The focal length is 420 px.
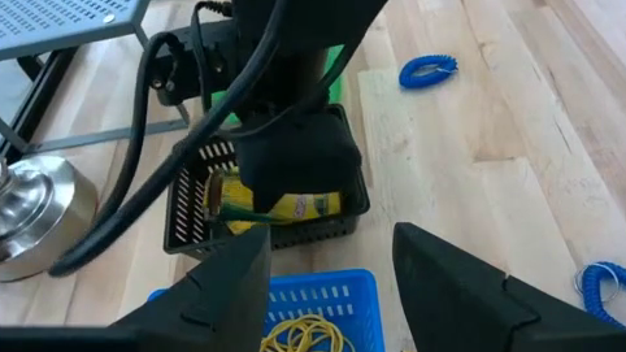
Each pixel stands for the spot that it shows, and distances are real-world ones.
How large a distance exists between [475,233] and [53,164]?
0.399m

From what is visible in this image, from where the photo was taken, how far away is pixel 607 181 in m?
0.337

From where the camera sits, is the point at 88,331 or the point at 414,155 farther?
the point at 414,155

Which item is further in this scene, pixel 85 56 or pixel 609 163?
pixel 85 56

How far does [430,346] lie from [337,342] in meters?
0.217

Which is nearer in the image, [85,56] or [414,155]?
[414,155]

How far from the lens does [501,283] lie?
73 mm

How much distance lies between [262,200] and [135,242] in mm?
155

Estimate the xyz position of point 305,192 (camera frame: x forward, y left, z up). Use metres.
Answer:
(0.224, 0.004, -0.009)

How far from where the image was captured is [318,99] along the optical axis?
261 mm

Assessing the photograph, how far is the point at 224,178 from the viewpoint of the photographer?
37.6 centimetres

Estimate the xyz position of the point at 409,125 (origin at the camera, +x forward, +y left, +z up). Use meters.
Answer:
(0.406, -0.092, 0.049)

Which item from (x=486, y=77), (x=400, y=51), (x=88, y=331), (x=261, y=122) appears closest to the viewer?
(x=88, y=331)

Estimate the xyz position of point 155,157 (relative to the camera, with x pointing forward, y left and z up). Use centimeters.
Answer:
(44.1, 16.9, 2.0)

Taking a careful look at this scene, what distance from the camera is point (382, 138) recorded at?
40.2 centimetres

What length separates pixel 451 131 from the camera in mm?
393

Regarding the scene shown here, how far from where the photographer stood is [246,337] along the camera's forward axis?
0.076 m

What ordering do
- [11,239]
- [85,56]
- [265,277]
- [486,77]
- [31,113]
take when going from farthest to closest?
[85,56] > [31,113] > [486,77] > [11,239] > [265,277]

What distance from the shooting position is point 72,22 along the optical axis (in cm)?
37.2

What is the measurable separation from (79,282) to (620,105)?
50.2 centimetres

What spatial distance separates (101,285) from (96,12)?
24.7 centimetres

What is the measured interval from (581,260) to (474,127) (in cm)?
14.1

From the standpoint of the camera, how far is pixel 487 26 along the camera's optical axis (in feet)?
1.547
